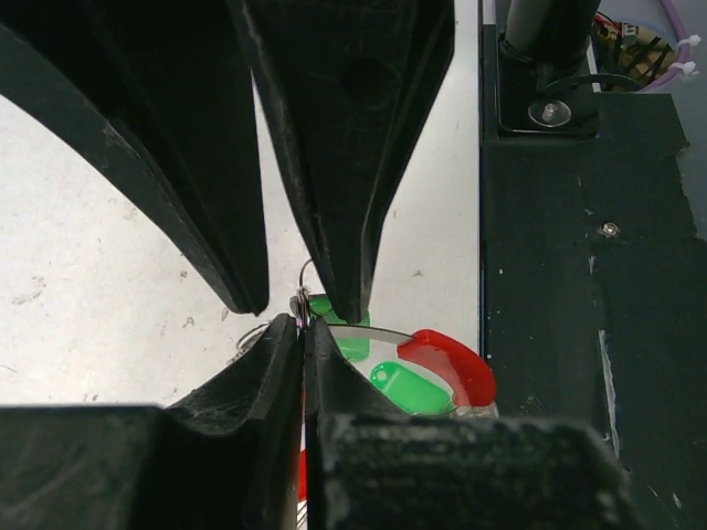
depth reading for point <339, 44>: 6.4 centimeters
depth diff point <23, 172> - point <692, 301>: 9.2 centimeters
spatial distance point <331, 396> to point <339, 44>: 5.5 centimeters
